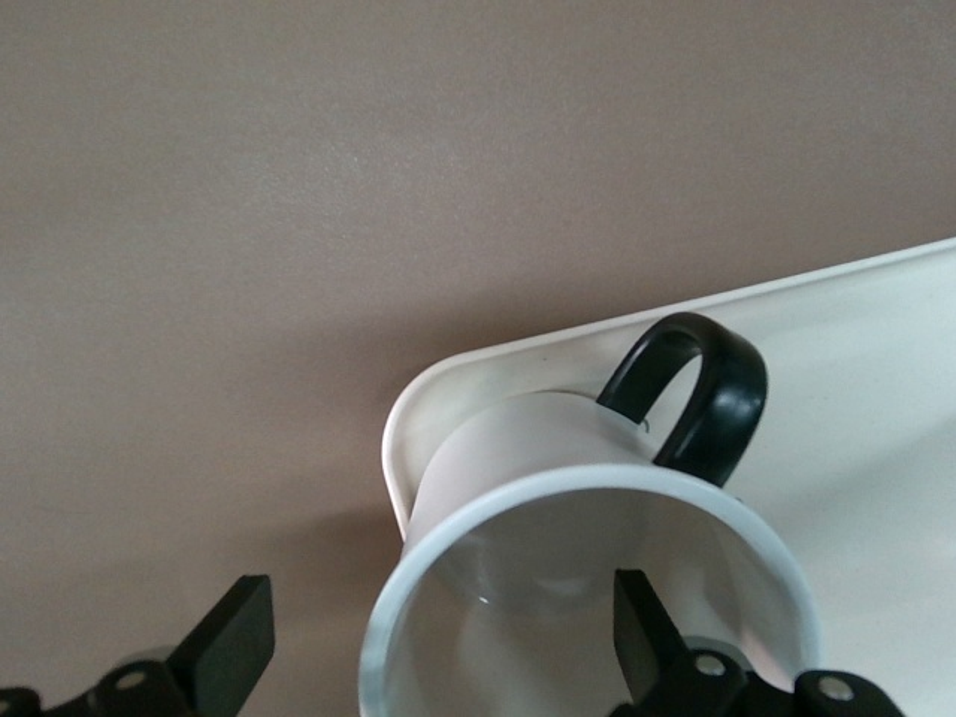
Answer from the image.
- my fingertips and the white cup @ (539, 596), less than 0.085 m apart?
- Yes.
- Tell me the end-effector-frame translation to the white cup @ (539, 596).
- 0.031 m to the right; 0.024 m down; 0.040 m forward.
